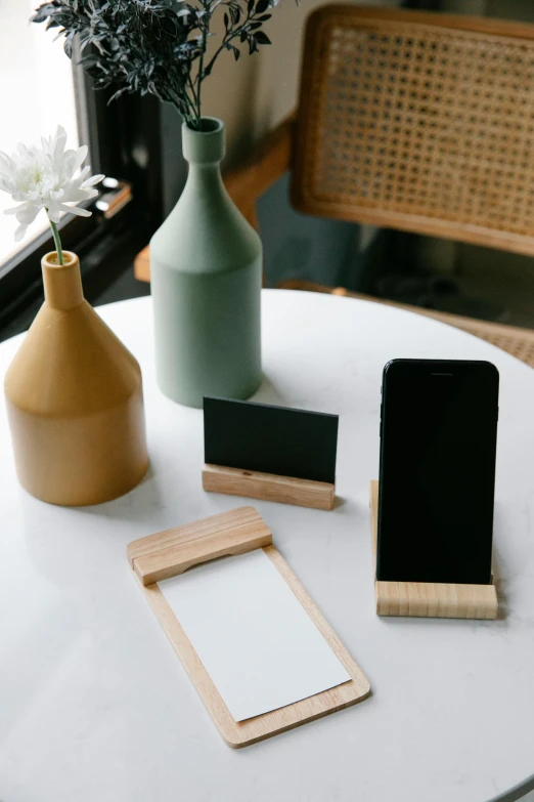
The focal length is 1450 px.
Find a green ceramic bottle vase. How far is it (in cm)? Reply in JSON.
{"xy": [206, 285], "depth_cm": 94.0}
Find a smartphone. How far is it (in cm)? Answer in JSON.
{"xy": [436, 470], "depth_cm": 85.4}
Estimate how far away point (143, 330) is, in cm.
108.7
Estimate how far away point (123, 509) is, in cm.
91.6
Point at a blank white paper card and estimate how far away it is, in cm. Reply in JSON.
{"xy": [253, 635], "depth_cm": 83.3}
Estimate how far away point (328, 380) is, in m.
1.035
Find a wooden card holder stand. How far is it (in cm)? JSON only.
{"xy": [214, 546], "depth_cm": 87.9}
